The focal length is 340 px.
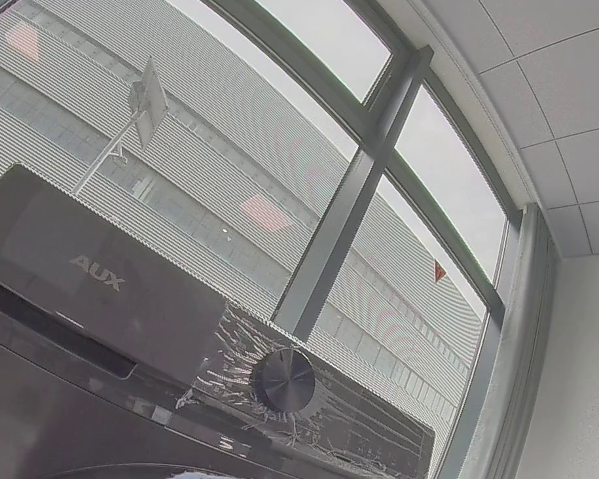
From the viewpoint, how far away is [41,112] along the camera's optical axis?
0.863m

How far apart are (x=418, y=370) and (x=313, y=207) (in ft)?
3.251

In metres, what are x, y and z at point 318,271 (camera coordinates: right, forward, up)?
(0.066, 1.178, -0.110)

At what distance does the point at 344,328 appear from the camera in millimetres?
1334

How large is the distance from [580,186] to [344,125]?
1849 millimetres

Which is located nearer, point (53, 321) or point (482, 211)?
point (53, 321)

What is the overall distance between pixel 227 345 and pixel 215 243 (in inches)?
34.12

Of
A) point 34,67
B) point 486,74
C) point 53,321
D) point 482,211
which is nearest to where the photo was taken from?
point 53,321

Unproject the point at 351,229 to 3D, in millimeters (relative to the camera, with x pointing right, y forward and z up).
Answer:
(194, 1283, 41)

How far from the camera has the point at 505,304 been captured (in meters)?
2.080

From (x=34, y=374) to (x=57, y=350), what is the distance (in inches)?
0.98

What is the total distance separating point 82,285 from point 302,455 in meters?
0.251

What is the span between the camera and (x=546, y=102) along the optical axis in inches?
71.08

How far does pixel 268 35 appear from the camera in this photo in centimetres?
135.5

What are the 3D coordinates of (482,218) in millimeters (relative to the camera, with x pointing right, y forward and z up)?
(1273, 2266, 193)

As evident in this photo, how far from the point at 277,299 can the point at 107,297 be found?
1007 mm

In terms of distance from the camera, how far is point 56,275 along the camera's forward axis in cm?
20.8

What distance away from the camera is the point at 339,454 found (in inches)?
11.87

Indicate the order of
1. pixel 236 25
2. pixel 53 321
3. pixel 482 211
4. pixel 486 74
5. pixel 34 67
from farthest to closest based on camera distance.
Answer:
pixel 482 211 > pixel 486 74 > pixel 236 25 > pixel 34 67 > pixel 53 321

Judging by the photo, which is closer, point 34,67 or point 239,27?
point 34,67

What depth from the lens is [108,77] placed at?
1014 mm

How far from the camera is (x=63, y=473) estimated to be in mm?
178

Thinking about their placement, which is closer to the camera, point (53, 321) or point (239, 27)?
point (53, 321)
